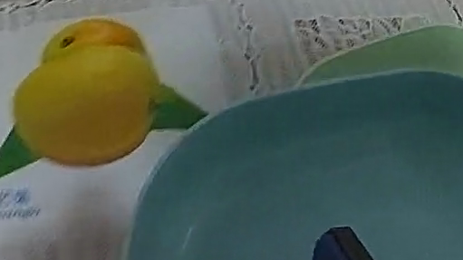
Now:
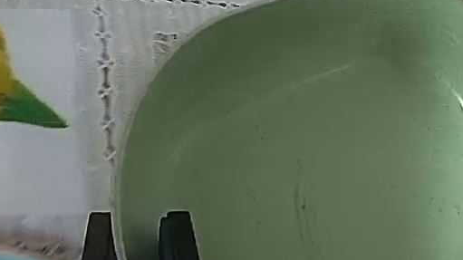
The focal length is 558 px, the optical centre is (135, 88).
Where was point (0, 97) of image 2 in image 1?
[150, 104]
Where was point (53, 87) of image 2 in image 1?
[202, 87]
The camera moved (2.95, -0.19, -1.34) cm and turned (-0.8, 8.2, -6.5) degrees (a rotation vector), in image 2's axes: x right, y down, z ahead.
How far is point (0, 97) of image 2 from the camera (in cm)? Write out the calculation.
In image 1: (150, 104)
Lens distortion: small
Without the rotation = (150, 104) rotated by (0.8, -8.2, 6.5) degrees = (69, 93)
Shift in x = 69 - 0 = 69 px
Pixels from centre = 69 - 135 = -66 px
Depth = (focal length * move right - pixels from centre * move ahead) / shift = (558 * 2.95 - (-66) * (-1.34)) / 69 = (1646.1 - 88.44) / 69 = 1557.66 / 69 = 22.6 cm
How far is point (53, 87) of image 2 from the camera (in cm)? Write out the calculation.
In image 1: (202, 87)
Lens distortion: small
Without the rotation = (202, 87) rotated by (0.8, -8.2, 6.5) degrees = (122, 82)
Shift in x = 122 - 53 = 69 px
Pixels from centre = 122 - 135 = -13 px
Depth = (focal length * move right - pixels from centre * move ahead) / shift = (558 * 2.95 - (-13) * (-1.34)) / 69 = (1646.1 - 17.42) / 69 = 1628.68 / 69 = 23.6 cm
